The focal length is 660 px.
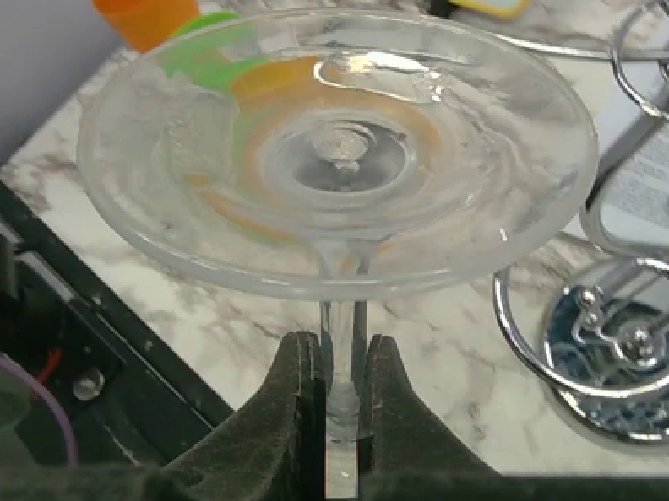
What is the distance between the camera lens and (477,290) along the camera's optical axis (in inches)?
21.20

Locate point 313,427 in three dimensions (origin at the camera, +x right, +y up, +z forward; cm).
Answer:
(-0.3, -2.7, 10.0)

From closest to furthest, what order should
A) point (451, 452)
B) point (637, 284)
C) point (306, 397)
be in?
point (451, 452) → point (306, 397) → point (637, 284)

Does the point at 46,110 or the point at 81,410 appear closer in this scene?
the point at 81,410

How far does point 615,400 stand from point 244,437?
0.414 m

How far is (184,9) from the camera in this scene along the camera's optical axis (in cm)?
61.6

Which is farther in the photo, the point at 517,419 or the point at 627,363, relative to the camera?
the point at 517,419

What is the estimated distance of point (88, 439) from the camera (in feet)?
1.960

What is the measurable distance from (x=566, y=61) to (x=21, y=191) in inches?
24.04

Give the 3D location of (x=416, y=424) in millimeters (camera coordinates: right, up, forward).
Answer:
(11, -24, 89)

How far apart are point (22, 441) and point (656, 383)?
54.2 cm

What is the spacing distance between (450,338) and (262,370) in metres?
0.164

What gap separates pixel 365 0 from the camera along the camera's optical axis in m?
0.730

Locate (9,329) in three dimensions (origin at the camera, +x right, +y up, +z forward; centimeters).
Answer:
(-27.8, -6.8, 58.1)

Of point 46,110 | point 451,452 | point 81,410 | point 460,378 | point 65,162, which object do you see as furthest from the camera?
point 46,110

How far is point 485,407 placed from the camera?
0.493 metres

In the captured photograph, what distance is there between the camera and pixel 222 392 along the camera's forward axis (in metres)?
0.574

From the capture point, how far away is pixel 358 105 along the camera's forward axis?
0.413 feet

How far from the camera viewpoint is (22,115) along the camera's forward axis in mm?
842

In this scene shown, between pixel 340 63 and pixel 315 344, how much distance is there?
56mm

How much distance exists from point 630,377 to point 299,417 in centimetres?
41.5

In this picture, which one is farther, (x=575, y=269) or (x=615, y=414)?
(x=575, y=269)

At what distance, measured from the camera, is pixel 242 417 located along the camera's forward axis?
94mm
